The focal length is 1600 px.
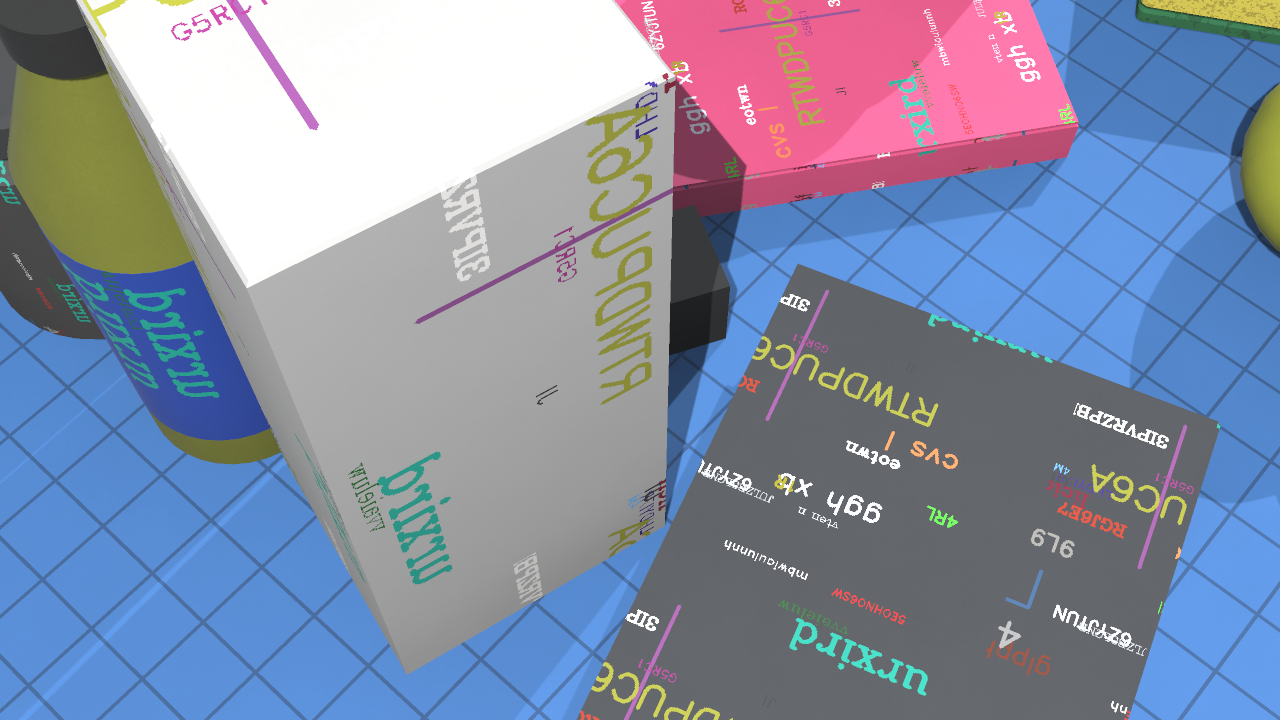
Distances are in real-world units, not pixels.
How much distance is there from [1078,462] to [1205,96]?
154 millimetres

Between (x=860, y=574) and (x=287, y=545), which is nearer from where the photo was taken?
(x=860, y=574)

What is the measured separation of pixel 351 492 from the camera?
31.9 centimetres

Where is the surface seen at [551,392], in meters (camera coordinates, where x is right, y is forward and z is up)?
(-0.018, 0.334, -0.007)

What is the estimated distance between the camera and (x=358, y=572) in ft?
1.235

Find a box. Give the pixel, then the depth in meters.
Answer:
(429, 272), 0.273 meters

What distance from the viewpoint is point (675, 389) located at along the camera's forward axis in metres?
0.455

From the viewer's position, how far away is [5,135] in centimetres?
37.9

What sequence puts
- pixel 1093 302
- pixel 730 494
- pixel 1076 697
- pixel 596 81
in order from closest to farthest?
pixel 596 81 < pixel 1076 697 < pixel 730 494 < pixel 1093 302

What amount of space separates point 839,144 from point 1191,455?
136 millimetres

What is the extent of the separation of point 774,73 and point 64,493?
24.0 cm

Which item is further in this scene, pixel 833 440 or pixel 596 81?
pixel 833 440

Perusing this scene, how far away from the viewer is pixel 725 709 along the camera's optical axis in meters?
0.386

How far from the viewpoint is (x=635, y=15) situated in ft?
1.644

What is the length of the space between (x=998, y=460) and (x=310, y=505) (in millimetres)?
185

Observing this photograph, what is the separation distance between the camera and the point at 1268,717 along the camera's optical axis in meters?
0.408

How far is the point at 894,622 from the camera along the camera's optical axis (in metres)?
0.397

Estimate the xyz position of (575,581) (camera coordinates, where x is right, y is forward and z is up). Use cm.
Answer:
(-1.7, 42.7, -5.9)
